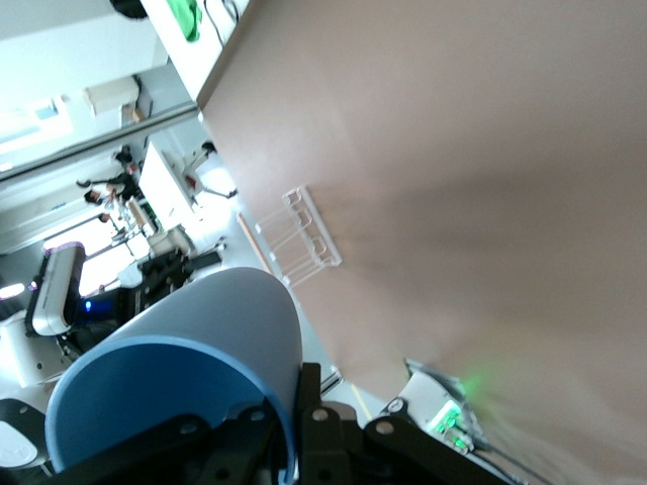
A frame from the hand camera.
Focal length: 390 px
Prompt: If you stretched a string from the cup at <191, 384> straight to the rack at <302, 237>, how long would it be? Answer in millimetres. Reply in plain English.
Response: Somewhere around 981 mm.

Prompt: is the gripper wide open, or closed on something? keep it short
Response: closed on the cup's wall

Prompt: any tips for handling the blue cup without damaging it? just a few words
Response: grip the wall gently, don't squeeze hard

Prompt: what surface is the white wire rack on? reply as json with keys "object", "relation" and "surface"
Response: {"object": "white wire rack", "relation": "on", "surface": "brown tabletop"}

Prompt: Camera-to-rack at <302, 237> range? Answer in millimetres. Reply in plain English.
Response: 1153 mm or so.

Prompt: I wonder if the cup at <191, 384> is further away from the camera than the spot at pixel <535, 468>. (Y/N)
Response: N.

